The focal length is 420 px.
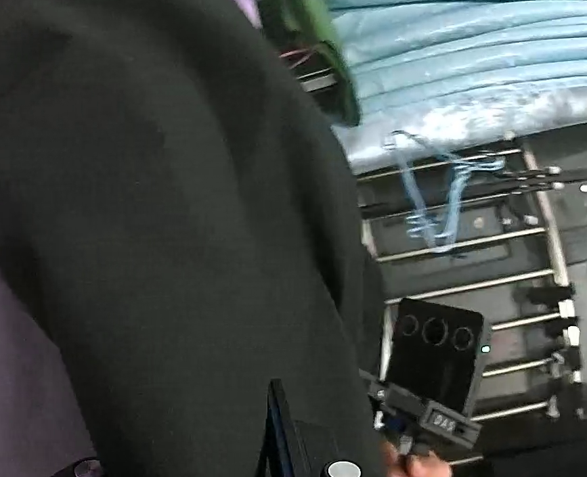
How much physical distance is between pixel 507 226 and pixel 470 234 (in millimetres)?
128

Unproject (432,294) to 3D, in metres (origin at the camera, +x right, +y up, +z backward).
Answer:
(0.419, -0.155, -1.203)

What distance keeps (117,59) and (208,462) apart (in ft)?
0.385

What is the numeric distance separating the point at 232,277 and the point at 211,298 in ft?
0.044

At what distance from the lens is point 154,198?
0.107 meters

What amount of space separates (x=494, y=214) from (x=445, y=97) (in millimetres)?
398

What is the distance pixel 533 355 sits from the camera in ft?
3.698

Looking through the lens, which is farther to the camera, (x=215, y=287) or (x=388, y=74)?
(x=388, y=74)

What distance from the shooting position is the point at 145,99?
115 mm

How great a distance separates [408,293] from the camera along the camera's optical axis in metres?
1.223

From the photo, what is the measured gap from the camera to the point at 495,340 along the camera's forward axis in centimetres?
116.4

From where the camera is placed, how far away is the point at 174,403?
8.4cm

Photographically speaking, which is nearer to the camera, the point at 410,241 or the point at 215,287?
the point at 215,287

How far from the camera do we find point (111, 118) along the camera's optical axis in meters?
0.108

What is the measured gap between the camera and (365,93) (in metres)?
1.105

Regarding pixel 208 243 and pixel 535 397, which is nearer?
pixel 208 243

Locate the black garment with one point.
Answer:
(118, 208)

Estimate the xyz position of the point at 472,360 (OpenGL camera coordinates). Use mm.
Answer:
(135, -84, -281)
